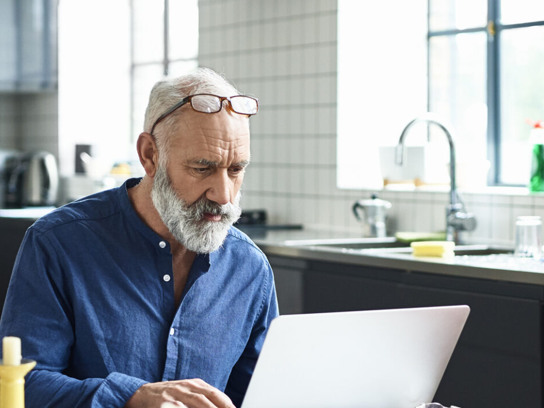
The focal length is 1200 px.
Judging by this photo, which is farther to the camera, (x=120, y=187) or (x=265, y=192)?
(x=265, y=192)

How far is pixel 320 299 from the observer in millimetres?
3586

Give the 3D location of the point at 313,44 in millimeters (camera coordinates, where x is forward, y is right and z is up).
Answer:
(4480, 153, 593)

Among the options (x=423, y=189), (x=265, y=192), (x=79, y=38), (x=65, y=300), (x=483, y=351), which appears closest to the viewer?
(x=65, y=300)

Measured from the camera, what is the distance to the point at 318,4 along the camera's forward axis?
4442mm

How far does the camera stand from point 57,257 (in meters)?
2.04

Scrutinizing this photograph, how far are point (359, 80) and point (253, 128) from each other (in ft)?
2.07

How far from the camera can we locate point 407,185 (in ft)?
13.6

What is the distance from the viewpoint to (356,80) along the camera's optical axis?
437cm

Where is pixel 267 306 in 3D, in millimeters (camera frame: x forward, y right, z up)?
(2247, -9, -192)

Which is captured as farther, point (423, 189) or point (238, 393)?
point (423, 189)

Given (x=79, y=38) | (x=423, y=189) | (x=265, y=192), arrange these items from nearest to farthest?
(x=423, y=189) < (x=265, y=192) < (x=79, y=38)

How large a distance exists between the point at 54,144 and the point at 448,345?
4.33 meters

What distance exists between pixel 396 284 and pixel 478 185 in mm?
918

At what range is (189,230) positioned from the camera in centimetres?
208

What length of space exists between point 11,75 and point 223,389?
3630 millimetres

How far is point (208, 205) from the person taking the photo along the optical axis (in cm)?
208

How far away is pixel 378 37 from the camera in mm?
4360

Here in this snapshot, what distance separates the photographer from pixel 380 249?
12.7 ft

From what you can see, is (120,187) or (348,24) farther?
(348,24)

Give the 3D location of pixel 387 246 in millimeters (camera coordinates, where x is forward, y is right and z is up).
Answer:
(4024, 385, -141)

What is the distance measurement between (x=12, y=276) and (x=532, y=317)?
1.31 m

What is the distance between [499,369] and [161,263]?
3.77 feet
